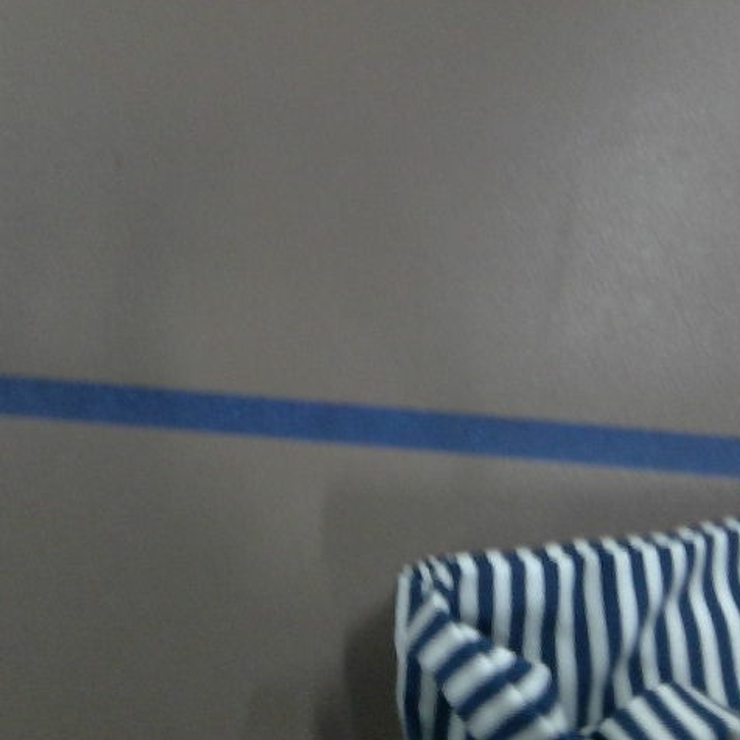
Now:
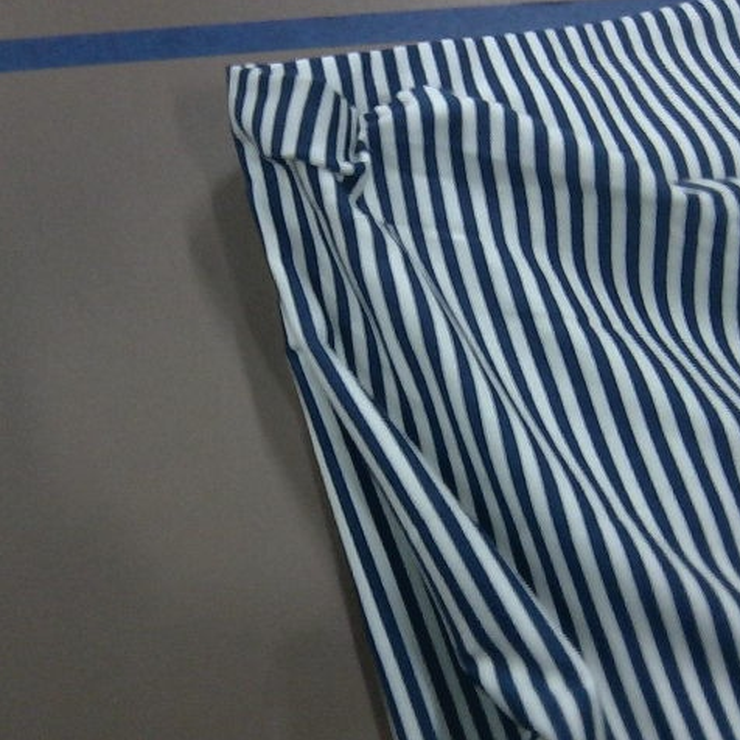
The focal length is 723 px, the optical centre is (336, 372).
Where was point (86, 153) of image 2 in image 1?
[207, 544]
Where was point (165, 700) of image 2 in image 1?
out of view
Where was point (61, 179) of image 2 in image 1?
[173, 573]
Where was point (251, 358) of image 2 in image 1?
out of view
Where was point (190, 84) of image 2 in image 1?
[337, 478]
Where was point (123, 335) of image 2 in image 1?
out of view
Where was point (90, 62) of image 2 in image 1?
[231, 431]
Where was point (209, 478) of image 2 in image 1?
out of view
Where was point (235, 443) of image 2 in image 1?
out of view
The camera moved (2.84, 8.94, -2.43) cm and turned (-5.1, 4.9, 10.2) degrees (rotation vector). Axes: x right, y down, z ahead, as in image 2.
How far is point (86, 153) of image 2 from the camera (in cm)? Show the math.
Same point in image 1: (207, 544)
Lens distortion: small
With the camera's turn undone = (207, 544) rotated by (5.1, -4.9, -10.2) degrees = (172, 505)
Disparity in y = 505 − 153 = 352 px
Pixels from centre = 505 − 372 = 133 px
Depth = (focal length × move down − pixels from centre × move ahead) ÷ disparity = (723 × 8.94 − 133 × (-2.43)) ÷ 352 = (6463.62 − (-323.19)) ÷ 352 = 6786.81 ÷ 352 = 19.3 cm
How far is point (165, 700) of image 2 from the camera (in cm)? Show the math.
Same point in image 1: out of view, so can't triangulate
Estimated depth ≈ 16.5 cm
